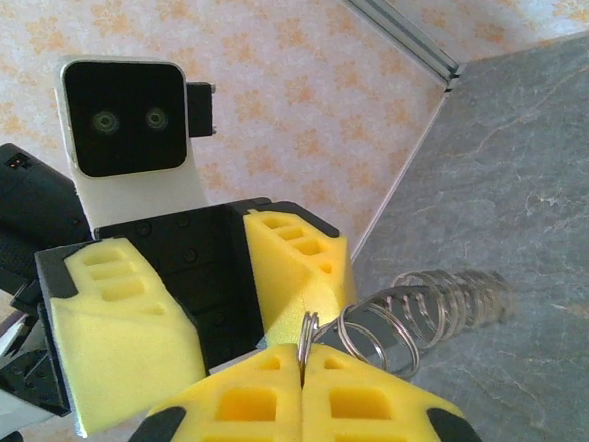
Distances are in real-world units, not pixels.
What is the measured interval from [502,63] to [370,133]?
248 mm

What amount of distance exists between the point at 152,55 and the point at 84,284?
2.024 ft

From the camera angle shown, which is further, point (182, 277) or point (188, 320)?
point (182, 277)

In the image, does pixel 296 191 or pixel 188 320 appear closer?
pixel 188 320

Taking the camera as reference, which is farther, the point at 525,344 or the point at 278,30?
the point at 278,30

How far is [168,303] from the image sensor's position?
0.099 m

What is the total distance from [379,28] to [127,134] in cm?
66.3

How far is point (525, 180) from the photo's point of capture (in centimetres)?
44.5

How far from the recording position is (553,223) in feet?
1.280

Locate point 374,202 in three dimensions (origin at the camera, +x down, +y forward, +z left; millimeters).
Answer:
(-37, 785, -161)

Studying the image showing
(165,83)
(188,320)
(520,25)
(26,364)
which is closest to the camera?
(188,320)

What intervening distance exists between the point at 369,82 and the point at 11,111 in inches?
23.14

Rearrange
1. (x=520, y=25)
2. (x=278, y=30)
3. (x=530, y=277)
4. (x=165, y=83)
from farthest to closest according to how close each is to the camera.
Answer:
(x=278, y=30), (x=520, y=25), (x=530, y=277), (x=165, y=83)

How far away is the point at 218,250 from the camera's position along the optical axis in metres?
0.171

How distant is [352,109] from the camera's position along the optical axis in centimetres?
72.9

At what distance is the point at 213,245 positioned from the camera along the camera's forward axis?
170 millimetres

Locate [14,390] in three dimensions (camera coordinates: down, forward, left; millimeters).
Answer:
(108, 255, 178)

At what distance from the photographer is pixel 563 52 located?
485 millimetres

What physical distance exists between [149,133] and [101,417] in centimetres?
10.3

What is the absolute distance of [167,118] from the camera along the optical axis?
6.20 inches

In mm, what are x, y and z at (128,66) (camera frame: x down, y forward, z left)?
(-56, 144, 61)

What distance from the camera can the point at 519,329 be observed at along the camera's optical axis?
0.371 m

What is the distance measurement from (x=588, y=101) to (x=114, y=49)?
64.9 centimetres
